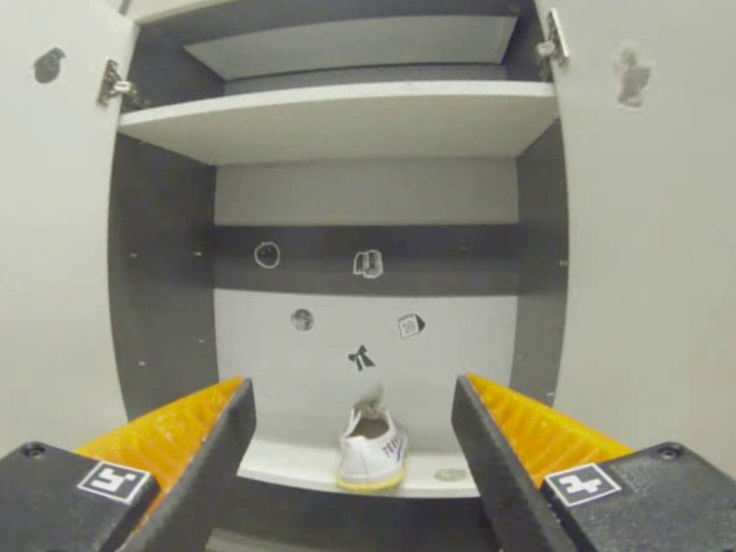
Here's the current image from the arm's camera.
What distance is the point at x=333, y=210 from the camera at in cm? Tell me briefly.
61.4 cm from the camera.
what's the real distance the point at x=303, y=239 to the point at x=389, y=101
Report lengths in cm. Tell me briefly.
About 33.2 cm apart.
What is the depth separation between the point at x=556, y=453 and the point at x=303, y=239, the farther of the two in cm? Tell me briefly.
Roughly 53.0 cm farther from the camera.
Measure the point at x=349, y=200 to the point at x=556, y=453, straight line. Report lengths in cm. Tell me briefly.
I'd say 55.6 cm.
